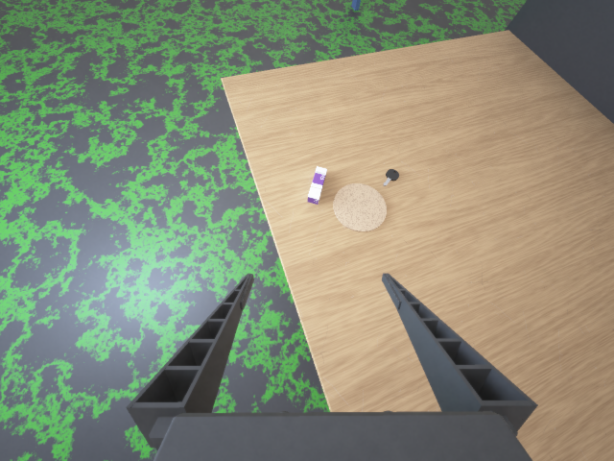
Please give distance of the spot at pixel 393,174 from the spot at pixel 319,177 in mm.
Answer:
156
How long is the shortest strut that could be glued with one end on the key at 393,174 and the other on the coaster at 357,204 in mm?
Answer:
21
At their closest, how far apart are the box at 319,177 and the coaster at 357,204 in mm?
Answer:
27
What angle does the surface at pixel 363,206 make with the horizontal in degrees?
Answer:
0
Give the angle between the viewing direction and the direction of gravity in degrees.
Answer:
22
